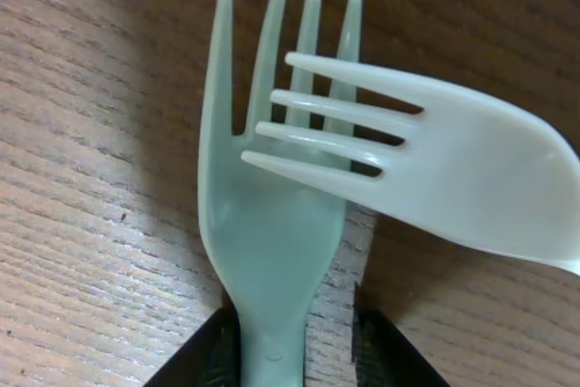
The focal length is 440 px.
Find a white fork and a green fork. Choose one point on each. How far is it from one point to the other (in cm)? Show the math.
White fork: at (483, 180), depth ≈ 7.1 cm
Green fork: at (269, 218), depth ≈ 7.7 cm
Offset across the image ≈ 3.5 cm
Depth offset = 7.7 − 7.1 = 0.6 cm
Straight-line distance = √(offset across the image² + depth offset²) = √(3.5² + 0.6²) = 3.6 cm
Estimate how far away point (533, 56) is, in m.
0.07
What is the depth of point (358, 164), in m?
0.07
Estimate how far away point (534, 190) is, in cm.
7.2
